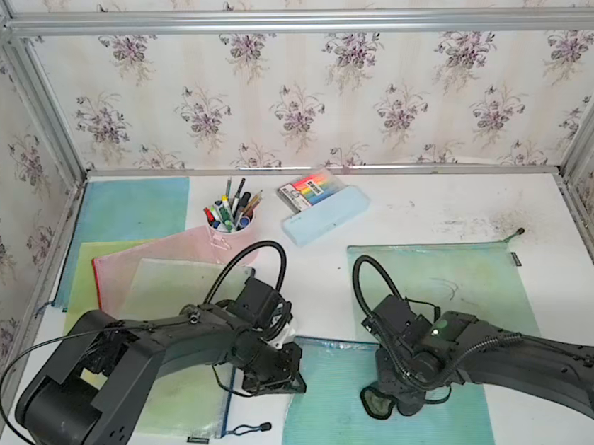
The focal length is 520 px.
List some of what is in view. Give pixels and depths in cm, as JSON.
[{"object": "blue mesh document bag", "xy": [110, 211], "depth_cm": 116.0}]
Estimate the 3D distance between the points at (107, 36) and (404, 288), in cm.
77.4
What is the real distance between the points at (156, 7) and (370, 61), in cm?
43.4
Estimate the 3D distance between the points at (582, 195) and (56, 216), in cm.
123.7
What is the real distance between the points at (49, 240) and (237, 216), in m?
0.47
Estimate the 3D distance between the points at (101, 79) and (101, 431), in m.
0.83
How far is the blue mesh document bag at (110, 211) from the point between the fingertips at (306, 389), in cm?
60.5
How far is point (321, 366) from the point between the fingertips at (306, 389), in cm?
5.0
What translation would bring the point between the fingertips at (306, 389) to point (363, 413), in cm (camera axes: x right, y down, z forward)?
9.7, 3.4, -2.1
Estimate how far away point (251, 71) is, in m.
1.09
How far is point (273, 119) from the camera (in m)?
1.18
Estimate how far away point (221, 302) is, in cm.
78.2
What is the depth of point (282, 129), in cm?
119.7
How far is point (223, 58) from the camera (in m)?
1.06
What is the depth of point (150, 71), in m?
1.08
